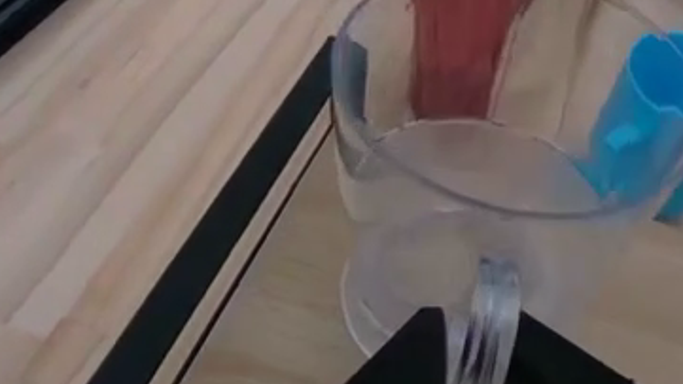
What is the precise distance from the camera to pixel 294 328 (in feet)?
0.577

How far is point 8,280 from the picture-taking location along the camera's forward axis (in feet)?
1.166

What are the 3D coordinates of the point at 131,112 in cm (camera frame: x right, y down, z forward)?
(-14.0, -5.3, 44.2)

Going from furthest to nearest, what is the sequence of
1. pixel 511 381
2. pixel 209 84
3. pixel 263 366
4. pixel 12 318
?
pixel 209 84, pixel 12 318, pixel 263 366, pixel 511 381

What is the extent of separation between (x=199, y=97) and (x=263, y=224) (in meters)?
0.278

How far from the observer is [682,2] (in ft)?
1.844

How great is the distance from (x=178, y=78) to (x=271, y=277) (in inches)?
12.43

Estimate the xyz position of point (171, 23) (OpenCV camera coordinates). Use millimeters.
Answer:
(-130, -130, 509)

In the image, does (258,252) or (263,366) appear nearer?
(263,366)

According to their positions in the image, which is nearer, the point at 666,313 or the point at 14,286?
the point at 666,313

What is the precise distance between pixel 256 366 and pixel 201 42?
373 millimetres

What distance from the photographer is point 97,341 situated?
33.4 centimetres

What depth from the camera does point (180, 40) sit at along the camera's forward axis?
1.626 feet

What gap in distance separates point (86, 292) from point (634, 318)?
0.288 m

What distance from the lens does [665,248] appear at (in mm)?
195

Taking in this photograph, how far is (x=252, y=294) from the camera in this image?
0.182 meters

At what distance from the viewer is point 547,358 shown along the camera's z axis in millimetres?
79
